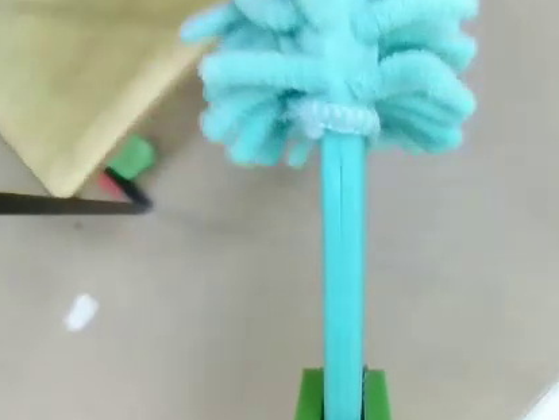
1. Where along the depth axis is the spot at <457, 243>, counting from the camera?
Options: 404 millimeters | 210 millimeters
404 millimeters
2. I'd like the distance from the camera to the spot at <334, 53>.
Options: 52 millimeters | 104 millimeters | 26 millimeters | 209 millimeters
104 millimeters
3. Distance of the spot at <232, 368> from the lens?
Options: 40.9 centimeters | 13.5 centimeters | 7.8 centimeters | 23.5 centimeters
40.9 centimeters
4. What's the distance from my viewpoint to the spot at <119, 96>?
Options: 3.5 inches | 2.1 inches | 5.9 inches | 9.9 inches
9.9 inches
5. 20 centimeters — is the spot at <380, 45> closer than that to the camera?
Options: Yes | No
Yes
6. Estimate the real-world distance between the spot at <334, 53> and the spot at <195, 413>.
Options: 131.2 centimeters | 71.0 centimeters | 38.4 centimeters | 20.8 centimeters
38.4 centimeters
